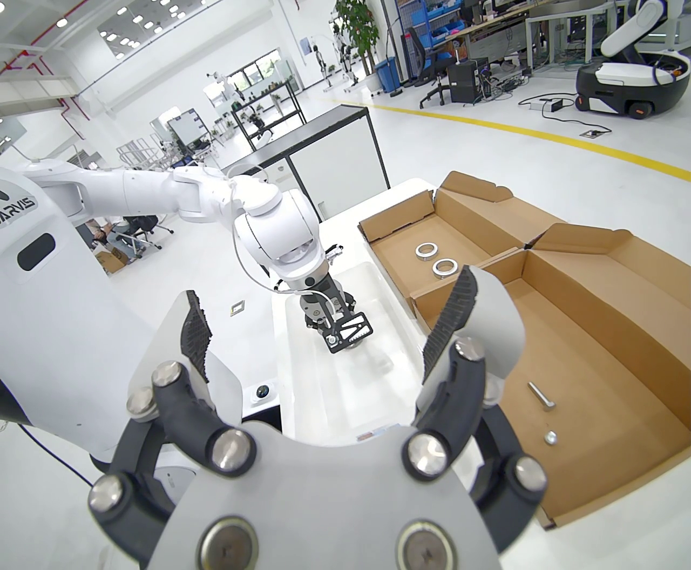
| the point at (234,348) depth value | 165 cm. |
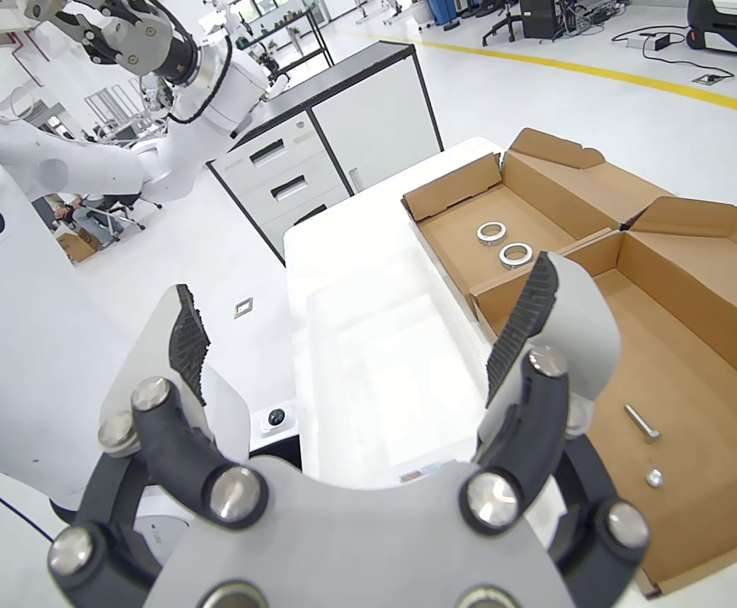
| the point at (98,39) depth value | 32 cm. |
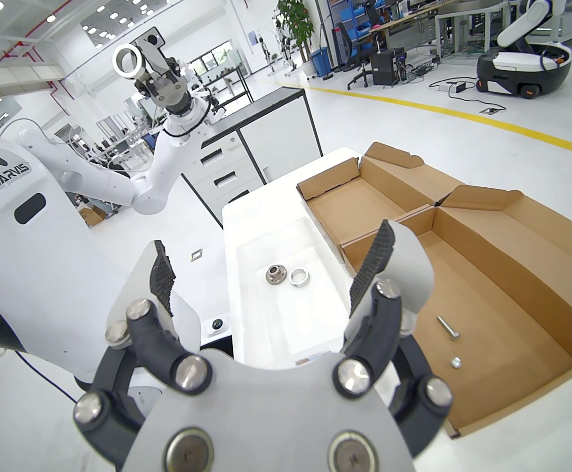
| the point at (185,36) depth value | 485 cm. |
